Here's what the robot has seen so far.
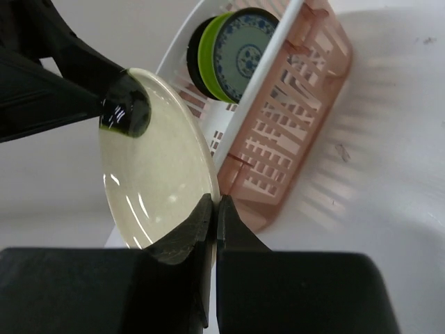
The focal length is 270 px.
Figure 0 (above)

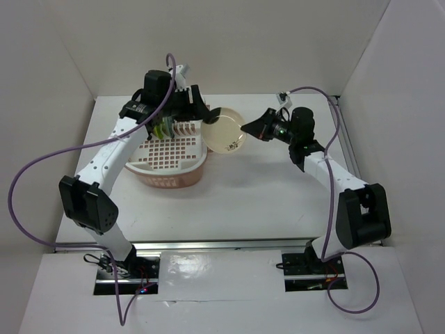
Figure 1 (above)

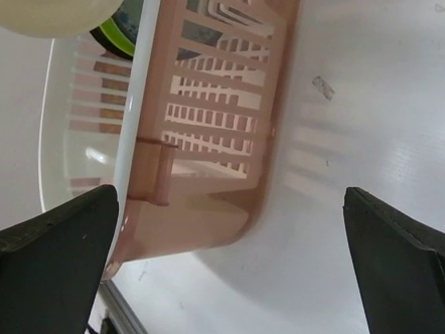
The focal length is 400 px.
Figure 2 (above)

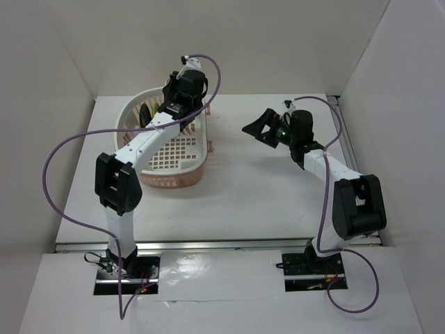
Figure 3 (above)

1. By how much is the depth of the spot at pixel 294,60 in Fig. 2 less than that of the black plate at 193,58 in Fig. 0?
89 mm
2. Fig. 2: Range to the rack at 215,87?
329 mm
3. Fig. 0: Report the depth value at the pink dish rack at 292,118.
347 mm
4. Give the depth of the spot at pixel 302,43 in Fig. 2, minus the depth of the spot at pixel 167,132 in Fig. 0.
208 mm
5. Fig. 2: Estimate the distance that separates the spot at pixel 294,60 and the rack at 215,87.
100 mm
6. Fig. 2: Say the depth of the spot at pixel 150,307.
598 mm
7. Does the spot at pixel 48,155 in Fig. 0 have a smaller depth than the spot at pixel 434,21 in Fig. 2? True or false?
False
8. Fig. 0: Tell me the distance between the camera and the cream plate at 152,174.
190 mm
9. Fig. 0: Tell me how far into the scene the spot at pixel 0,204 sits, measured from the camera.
672 mm
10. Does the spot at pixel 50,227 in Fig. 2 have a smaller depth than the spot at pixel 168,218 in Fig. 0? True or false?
True
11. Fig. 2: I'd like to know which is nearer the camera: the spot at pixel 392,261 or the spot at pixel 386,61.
The spot at pixel 392,261
